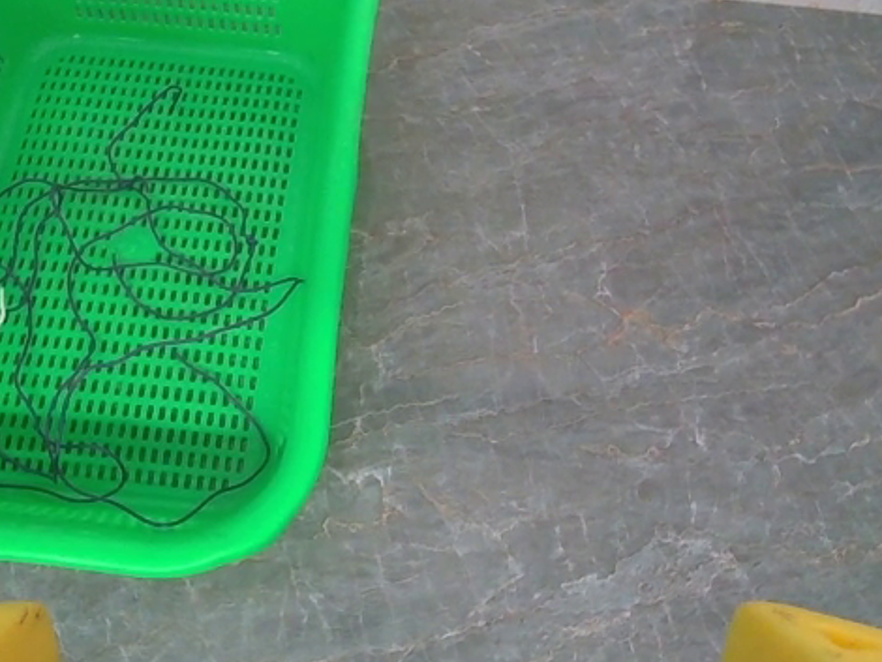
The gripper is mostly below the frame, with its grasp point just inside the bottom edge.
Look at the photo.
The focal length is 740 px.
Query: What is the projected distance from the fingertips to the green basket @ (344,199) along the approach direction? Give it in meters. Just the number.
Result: 0.273
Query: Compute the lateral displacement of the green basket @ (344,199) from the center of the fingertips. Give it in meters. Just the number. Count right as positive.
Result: -0.021
